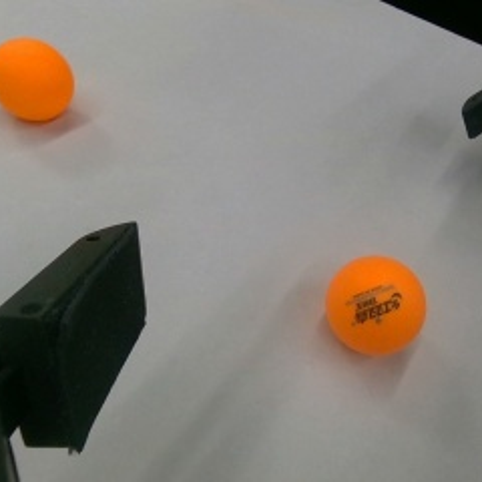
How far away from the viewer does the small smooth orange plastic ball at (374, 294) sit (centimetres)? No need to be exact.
16 centimetres
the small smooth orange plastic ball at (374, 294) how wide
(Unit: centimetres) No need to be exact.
4 centimetres
